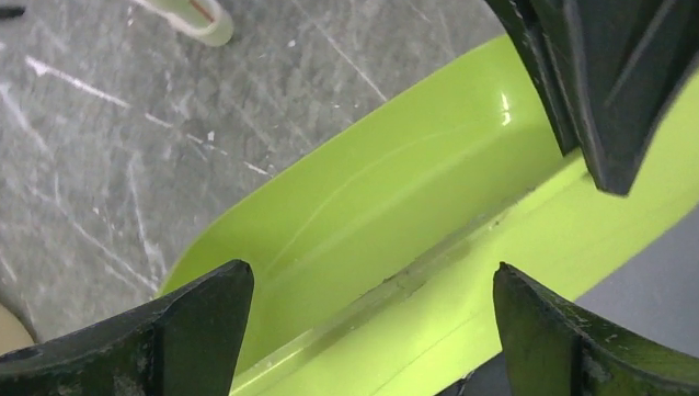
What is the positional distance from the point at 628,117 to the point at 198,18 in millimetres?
316

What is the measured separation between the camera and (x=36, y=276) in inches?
18.31

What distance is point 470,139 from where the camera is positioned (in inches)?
12.85

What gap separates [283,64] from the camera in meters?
0.440

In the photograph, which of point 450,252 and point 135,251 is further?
point 135,251

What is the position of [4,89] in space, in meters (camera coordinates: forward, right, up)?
(0.453, -0.309, 0.097)

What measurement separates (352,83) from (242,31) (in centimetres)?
10.9

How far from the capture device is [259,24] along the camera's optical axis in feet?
1.439

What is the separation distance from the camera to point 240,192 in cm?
44.9

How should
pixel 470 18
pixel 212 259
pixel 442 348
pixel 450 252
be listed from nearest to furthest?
pixel 450 252
pixel 442 348
pixel 212 259
pixel 470 18

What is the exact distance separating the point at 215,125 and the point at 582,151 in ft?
1.147

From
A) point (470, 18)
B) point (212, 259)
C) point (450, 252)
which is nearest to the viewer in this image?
point (450, 252)

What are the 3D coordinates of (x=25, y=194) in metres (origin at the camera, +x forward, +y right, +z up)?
(0.460, -0.297, 0.003)

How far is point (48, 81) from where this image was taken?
1.480 feet

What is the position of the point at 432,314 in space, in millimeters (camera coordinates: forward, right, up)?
(182, 33, -46)

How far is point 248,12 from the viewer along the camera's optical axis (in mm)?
438

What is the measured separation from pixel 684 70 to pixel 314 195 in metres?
0.227

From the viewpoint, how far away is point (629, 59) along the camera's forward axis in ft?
0.500

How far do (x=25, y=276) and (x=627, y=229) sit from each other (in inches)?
19.94

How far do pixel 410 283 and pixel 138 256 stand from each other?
363mm

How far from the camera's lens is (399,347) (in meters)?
0.185

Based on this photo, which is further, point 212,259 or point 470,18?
point 470,18

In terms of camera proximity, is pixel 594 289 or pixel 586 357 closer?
pixel 586 357
